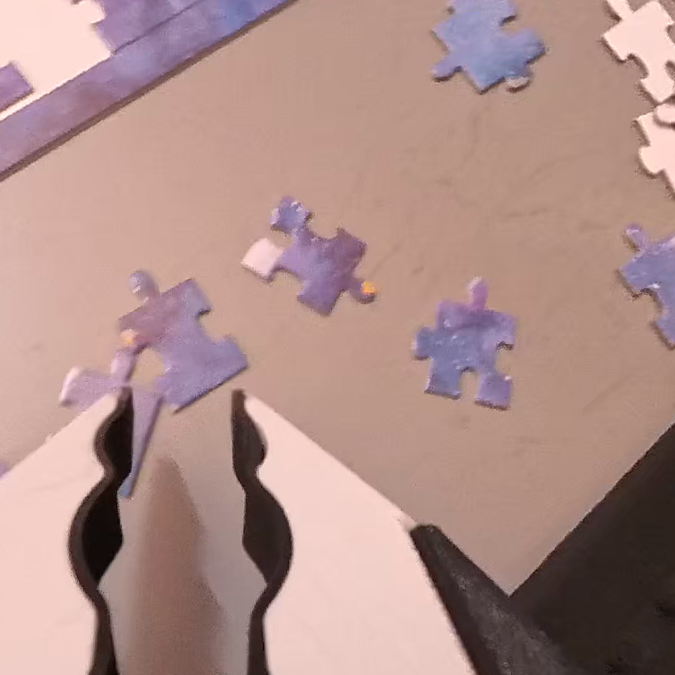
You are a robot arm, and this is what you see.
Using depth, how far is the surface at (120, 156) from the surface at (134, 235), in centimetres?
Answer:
2.6cm
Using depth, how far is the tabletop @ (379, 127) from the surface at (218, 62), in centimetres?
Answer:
5.7cm
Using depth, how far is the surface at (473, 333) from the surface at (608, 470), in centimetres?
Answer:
6.1cm
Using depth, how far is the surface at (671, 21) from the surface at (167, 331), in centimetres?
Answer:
22.1cm
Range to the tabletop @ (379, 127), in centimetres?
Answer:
23.7cm
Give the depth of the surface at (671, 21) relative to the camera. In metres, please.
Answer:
0.291m
